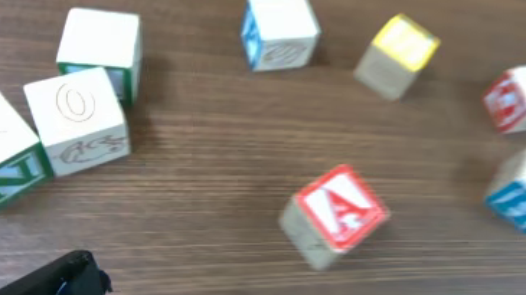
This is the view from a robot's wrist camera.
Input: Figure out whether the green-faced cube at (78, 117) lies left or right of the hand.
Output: left
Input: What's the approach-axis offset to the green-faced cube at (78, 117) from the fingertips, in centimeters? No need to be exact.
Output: 9 centimeters
